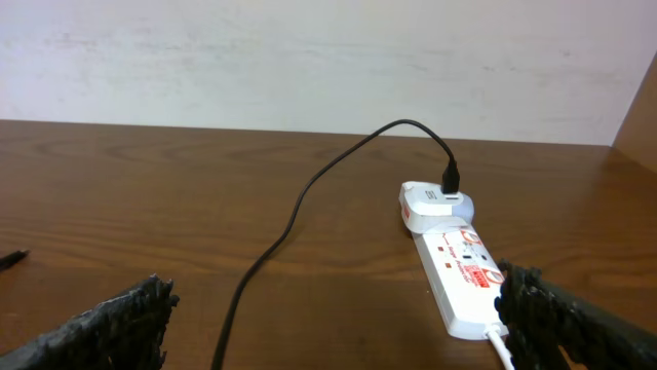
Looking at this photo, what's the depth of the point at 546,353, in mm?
It's 72 mm away.
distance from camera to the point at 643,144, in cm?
Somewhere near 57 cm.
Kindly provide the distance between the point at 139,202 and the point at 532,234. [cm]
Best guess: 47 cm.
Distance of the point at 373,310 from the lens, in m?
0.29 m from the camera.
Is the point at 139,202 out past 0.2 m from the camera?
yes
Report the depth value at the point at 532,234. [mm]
380 mm, roughly.
